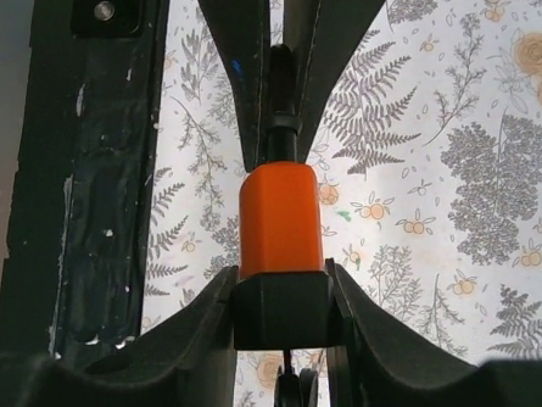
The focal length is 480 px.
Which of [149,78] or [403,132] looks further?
[149,78]

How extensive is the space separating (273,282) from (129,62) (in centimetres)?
40.6

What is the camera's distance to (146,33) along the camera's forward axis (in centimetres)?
46.1

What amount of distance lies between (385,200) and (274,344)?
0.32 m

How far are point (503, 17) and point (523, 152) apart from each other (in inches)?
4.94

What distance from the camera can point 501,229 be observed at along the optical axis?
1.261 ft

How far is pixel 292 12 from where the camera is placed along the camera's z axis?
128 mm

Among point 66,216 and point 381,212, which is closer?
point 381,212

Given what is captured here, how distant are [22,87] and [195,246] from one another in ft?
0.77

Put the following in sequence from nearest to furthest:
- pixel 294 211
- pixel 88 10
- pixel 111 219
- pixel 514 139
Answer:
pixel 294 211 → pixel 514 139 → pixel 111 219 → pixel 88 10

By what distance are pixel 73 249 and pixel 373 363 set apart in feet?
1.31

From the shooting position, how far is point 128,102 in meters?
0.45

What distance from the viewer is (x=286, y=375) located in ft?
0.36

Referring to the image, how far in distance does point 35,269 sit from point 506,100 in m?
0.44

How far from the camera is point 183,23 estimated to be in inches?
17.92

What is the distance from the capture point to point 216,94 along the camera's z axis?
0.44m

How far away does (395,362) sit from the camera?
7.4 cm

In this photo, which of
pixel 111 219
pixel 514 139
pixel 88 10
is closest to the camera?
pixel 514 139

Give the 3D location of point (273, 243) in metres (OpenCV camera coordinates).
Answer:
(0.001, 0.009, 0.108)

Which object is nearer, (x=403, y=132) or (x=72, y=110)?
(x=403, y=132)

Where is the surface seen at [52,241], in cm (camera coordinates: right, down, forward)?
(-19.4, 3.4, 43.0)

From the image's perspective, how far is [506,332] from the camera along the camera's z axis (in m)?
0.37

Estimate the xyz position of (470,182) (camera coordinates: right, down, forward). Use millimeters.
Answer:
(167, -18, 395)
